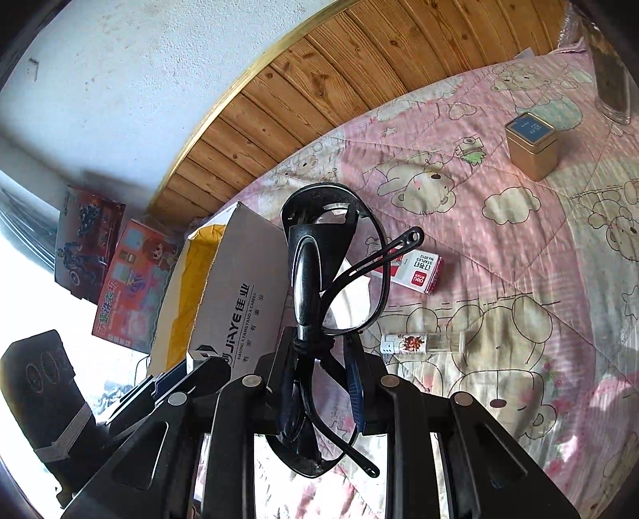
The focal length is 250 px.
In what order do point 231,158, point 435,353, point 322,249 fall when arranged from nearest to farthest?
point 322,249, point 435,353, point 231,158

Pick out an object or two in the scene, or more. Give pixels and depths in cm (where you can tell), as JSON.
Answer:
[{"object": "small bottle", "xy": [415, 344], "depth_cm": 19.5}, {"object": "black glasses", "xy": [332, 280]}, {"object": "staple box", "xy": [417, 274], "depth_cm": 21.3}, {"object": "glass jar", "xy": [613, 80]}]

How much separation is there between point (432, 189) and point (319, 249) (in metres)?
0.225

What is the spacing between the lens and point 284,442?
0.312 ft

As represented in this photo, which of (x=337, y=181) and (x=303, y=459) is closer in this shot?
(x=303, y=459)

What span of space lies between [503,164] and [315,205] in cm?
24.6

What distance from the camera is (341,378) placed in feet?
0.351

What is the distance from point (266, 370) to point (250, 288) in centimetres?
22.6

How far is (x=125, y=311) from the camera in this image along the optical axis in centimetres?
69.5

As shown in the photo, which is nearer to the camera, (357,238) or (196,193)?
(357,238)

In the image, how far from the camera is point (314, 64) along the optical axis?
13.29 inches

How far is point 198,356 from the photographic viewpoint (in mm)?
138

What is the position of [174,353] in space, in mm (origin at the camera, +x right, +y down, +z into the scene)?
(-281, 161, 399)

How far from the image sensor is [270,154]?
0.560 metres

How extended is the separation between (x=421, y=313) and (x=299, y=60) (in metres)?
0.466

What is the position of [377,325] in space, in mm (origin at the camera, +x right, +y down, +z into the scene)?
(58, 55, 238)

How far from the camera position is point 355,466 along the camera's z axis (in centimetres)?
18.0

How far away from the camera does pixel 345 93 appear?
0.393 m
